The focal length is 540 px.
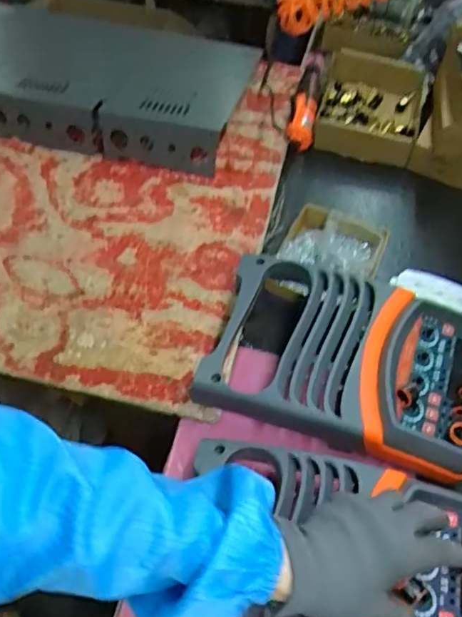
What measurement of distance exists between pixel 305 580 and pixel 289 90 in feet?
3.25

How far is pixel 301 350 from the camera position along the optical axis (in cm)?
61.9

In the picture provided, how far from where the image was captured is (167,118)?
93.8cm

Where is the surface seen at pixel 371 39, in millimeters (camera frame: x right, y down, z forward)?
(322, -611, 1298)

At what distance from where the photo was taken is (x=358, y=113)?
1075 millimetres

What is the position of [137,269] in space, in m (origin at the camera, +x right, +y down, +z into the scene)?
(-0.134, -0.055, 0.798)

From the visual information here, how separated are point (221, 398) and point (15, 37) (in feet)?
3.27

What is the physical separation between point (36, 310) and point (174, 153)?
0.37 m

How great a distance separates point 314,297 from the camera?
0.65 metres

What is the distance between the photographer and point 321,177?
99.0 centimetres

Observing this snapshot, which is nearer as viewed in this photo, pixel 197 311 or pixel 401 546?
pixel 401 546

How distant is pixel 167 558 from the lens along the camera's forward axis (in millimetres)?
323

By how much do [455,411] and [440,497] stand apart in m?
0.11

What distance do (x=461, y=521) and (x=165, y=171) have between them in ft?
2.29

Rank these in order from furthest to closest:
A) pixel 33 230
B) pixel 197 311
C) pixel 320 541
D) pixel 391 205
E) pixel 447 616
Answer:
pixel 391 205 > pixel 33 230 > pixel 197 311 > pixel 447 616 > pixel 320 541

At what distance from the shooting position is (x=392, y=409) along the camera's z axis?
57.3 cm

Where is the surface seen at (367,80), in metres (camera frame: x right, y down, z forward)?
(0.272, -0.451, 1.121)

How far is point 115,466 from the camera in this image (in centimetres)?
32.4

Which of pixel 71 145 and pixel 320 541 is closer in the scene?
pixel 320 541

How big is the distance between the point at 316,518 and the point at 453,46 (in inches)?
36.32

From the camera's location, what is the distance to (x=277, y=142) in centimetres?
101.2

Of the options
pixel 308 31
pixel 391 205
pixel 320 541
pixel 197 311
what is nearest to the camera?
pixel 320 541

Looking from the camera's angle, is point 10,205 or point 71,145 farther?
point 71,145
